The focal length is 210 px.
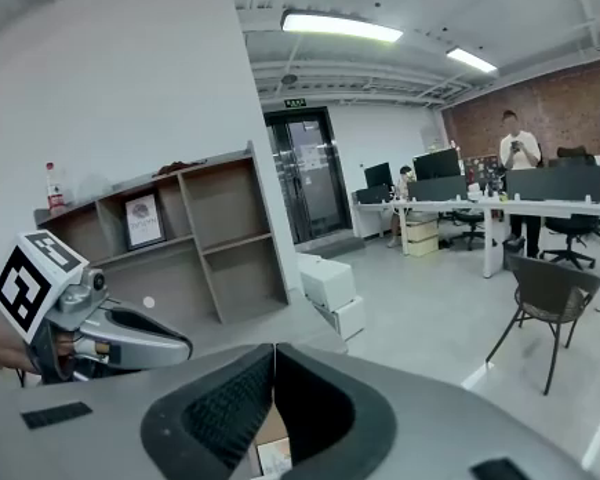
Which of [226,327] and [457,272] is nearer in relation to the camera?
[226,327]

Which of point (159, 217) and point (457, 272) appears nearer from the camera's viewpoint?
point (159, 217)

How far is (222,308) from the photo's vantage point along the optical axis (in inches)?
31.79

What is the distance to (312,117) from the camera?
12.174 ft

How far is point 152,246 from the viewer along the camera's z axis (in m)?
0.62

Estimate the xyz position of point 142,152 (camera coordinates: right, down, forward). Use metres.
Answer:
(-0.607, -0.353, 0.653)

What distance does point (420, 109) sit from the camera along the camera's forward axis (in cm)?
425.7

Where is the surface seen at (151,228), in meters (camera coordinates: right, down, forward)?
(-0.552, -0.047, 0.664)

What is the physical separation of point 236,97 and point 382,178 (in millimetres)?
2887

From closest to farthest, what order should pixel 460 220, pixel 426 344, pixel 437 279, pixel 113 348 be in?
pixel 113 348
pixel 426 344
pixel 437 279
pixel 460 220

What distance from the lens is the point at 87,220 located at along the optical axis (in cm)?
60.0

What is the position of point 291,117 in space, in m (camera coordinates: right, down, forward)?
(-0.112, -2.277, 3.605)

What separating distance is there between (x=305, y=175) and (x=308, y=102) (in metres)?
1.39

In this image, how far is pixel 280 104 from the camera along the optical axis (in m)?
3.29

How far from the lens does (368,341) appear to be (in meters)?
1.46

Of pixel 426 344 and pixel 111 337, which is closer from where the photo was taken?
pixel 111 337

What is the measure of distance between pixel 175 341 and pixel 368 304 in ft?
6.72

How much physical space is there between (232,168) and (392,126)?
460.5 cm

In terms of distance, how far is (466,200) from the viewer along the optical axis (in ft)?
6.10

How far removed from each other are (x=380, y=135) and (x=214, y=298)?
458.1 centimetres

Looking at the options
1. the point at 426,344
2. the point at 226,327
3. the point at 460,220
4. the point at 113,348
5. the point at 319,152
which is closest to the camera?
the point at 113,348

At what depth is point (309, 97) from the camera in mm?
3166

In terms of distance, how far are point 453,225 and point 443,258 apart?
1.69 m
